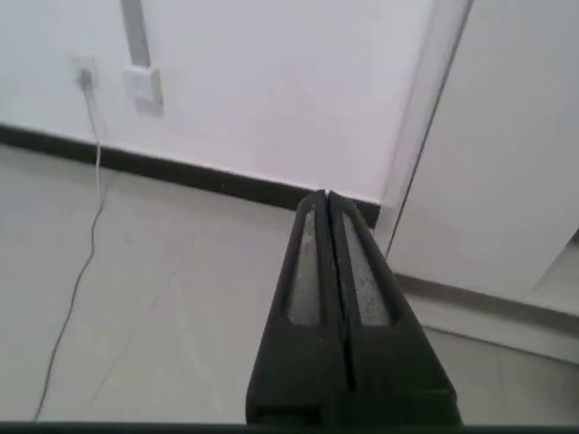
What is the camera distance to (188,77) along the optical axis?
700 millimetres

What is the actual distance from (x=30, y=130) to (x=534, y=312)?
1.05 meters

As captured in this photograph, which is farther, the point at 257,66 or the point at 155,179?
the point at 155,179

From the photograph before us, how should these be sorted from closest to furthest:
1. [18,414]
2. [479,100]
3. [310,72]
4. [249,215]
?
[479,100] → [18,414] → [310,72] → [249,215]

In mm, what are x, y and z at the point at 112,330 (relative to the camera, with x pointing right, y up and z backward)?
(-278, -178, -610)

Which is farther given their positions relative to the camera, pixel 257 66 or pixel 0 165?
pixel 0 165

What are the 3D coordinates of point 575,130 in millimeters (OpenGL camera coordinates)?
(286, 86, -388)

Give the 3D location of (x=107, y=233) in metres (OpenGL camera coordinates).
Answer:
(-0.347, -0.031, -0.744)

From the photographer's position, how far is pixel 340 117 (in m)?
0.68

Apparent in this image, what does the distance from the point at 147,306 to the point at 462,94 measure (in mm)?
548

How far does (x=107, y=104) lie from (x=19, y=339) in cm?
45.0

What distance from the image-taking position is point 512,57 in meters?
0.36

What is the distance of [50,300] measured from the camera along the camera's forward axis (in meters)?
0.64

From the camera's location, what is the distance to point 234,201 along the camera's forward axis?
0.82 metres

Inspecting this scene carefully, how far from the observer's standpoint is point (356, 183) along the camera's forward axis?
75.0 centimetres

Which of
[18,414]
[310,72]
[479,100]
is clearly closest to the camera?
[479,100]

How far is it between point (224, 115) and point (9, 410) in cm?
55.7

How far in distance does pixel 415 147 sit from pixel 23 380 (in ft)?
2.02

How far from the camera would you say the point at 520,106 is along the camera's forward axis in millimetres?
387

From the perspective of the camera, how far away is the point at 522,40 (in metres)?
0.35

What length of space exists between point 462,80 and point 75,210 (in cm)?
72.8

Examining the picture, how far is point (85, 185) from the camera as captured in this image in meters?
0.83

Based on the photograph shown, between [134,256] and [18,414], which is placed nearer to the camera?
[18,414]
